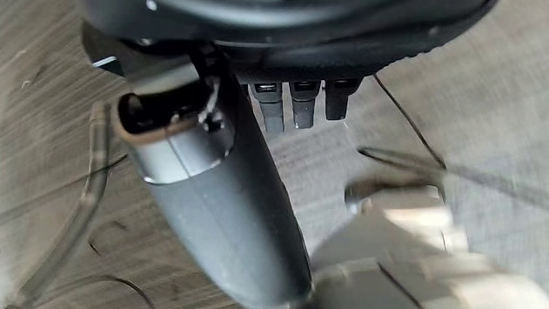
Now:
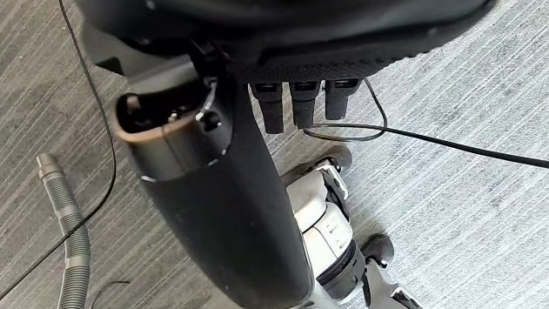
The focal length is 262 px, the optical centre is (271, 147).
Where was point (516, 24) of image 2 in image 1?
out of view
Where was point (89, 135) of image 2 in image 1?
hidden
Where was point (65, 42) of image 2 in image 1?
hidden
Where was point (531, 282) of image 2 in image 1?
out of view
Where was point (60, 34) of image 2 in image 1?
hidden
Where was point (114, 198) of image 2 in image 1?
hidden
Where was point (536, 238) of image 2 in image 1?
out of view
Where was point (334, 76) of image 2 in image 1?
on the gripper
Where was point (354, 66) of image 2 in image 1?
on the gripper
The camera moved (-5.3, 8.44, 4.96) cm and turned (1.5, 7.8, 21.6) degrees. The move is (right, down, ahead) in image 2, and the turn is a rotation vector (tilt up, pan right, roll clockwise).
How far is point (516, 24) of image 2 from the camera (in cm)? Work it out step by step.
Match in image 1: out of view, so can't triangulate
Estimated depth ≈ 54.9 cm
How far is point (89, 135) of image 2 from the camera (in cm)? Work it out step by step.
Match in image 1: hidden, so can't triangulate
Estimated depth ≈ 67.4 cm
